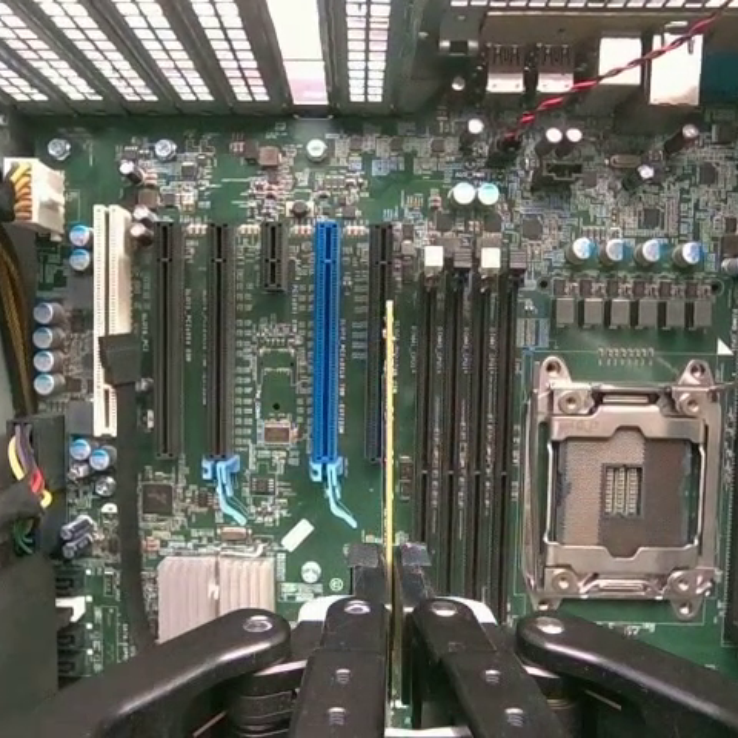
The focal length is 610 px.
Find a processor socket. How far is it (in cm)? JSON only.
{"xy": [621, 457], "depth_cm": 23.4}
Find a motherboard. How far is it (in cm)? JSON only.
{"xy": [563, 269], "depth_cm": 23.3}
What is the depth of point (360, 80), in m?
0.202
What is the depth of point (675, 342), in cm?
23.4
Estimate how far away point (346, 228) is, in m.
0.234
